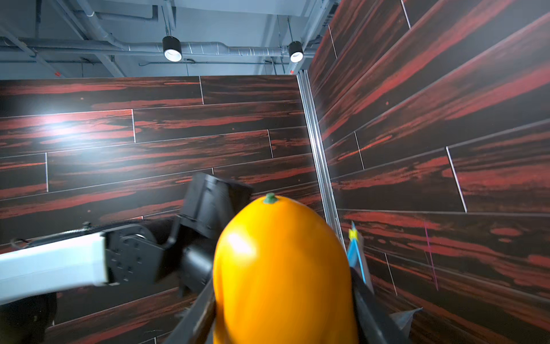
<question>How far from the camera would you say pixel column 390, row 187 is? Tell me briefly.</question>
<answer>About 489 mm.</answer>
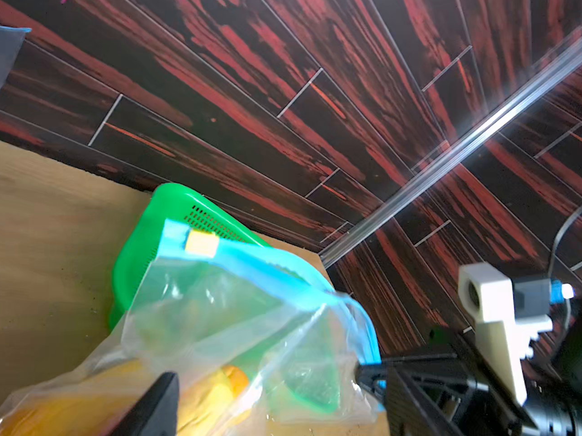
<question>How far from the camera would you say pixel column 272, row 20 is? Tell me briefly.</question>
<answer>About 429 mm.</answer>
